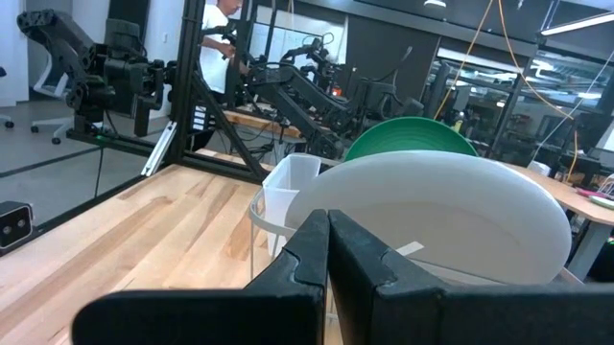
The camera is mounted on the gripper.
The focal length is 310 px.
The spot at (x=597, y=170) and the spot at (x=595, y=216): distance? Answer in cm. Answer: 168.8 centimetres
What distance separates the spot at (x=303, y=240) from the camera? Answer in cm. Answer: 8.0 centimetres
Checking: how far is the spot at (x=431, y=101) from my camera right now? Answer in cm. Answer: 352.9 centimetres
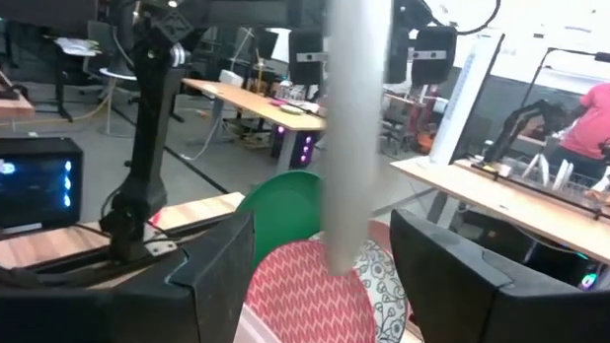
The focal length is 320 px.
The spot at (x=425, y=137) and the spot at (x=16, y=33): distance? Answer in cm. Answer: 568.5 centimetres
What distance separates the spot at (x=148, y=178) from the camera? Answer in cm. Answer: 54.0 centimetres
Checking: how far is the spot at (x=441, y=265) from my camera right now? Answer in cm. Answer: 7.6 centimetres
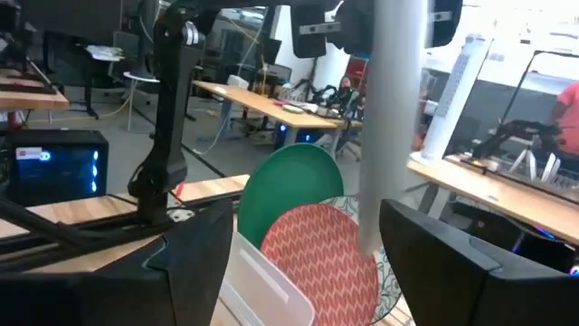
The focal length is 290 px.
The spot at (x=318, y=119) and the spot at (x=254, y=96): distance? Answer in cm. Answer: 97.1 centimetres
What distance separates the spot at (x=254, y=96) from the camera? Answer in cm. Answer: 371.5 centimetres
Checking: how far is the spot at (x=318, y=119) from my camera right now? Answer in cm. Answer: 322.7 centimetres
